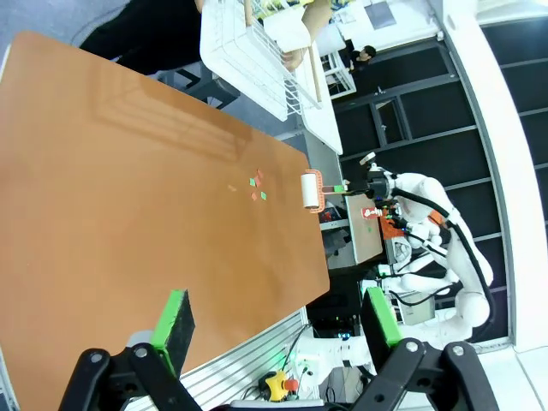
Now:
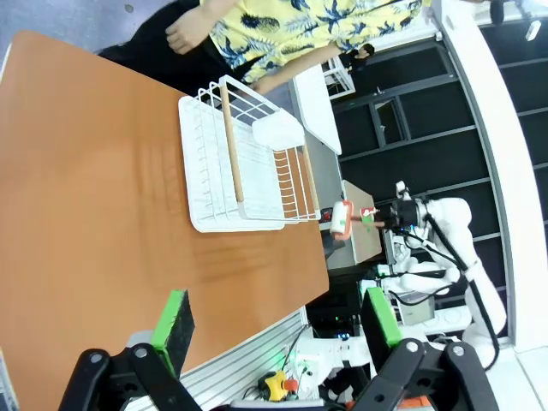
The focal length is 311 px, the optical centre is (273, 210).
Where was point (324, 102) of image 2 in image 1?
[325, 102]
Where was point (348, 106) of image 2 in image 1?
[348, 106]
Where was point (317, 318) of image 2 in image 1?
[317, 317]
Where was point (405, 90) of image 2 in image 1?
[406, 90]
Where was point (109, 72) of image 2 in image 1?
[109, 72]
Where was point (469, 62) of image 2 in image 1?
[470, 61]
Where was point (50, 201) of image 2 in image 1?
[50, 201]
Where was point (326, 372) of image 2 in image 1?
[327, 372]
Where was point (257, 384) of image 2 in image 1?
[257, 384]
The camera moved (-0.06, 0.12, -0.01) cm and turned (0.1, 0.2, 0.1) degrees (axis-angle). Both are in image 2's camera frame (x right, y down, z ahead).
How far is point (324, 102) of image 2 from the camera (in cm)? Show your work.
Match in image 1: (325, 102)
Lens distortion: too large to triangulate
Depth by eye: about 193.8 cm
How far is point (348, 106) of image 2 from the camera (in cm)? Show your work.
Match in image 1: (348, 106)
Lens distortion: too large to triangulate
Depth by eye: about 409.5 cm
